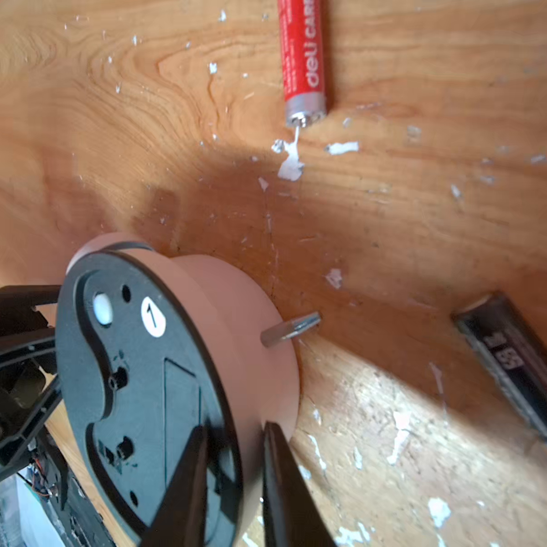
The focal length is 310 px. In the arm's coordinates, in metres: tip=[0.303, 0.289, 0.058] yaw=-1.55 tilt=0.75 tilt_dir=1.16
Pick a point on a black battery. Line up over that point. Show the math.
Black battery: at (534, 379)
Where the gripper would land: (266, 417)
Gap right in the picture ≈ 0.065 m
Gap up in the picture ≈ 0.029 m
Picture right, in the arm's axes = (cos(yaw), sin(yaw)) = (cos(-1.55), sin(-1.55)) = (0.021, -1.000)
Picture up, in the arm's axes = (-sin(yaw), cos(yaw)) = (1.000, 0.021)
Move = gap right * picture right + gap up * picture up = 0.065 * (0.021, -1.000) + 0.029 * (1.000, 0.021) = (0.030, -0.064) m
Target = tip + move = (0.303, 0.289) + (0.030, -0.064) = (0.333, 0.225) m
Length of the move = sqrt(0.030^2 + (-0.064)^2) = 0.071 m
Lined up to begin with (within 0.02 m)? 0.071 >= 0.02, so no
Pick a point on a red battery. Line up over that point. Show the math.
Red battery: at (304, 62)
Where the gripper would land: (266, 417)
Gap right in the picture ≈ 0.001 m
Gap up in the picture ≈ 0.109 m
Picture right, in the arm's axes = (cos(yaw), sin(yaw)) = (cos(-1.55), sin(-1.55)) = (0.021, -1.000)
Picture up, in the arm's axes = (-sin(yaw), cos(yaw)) = (1.000, 0.021)
Move = gap right * picture right + gap up * picture up = 0.001 * (0.021, -1.000) + 0.109 * (1.000, 0.021) = (0.109, 0.001) m
Target = tip + move = (0.303, 0.289) + (0.109, 0.001) = (0.412, 0.290) m
Length of the move = sqrt(0.109^2 + 0.001^2) = 0.109 m
Lined up to begin with (within 0.02 m)? 0.109 >= 0.02, so no
